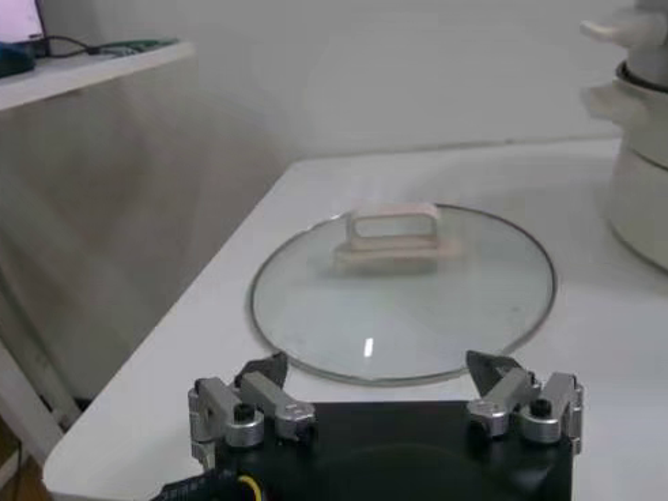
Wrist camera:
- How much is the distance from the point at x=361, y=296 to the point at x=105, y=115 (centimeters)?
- 68.1 centimeters
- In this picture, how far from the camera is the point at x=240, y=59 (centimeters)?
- 73.2 centimeters
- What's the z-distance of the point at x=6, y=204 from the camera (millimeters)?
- 1004 millimeters
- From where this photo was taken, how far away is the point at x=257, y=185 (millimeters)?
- 839 millimeters
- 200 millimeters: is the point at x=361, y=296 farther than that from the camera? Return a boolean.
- true
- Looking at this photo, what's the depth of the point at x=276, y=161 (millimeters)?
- 807 millimeters
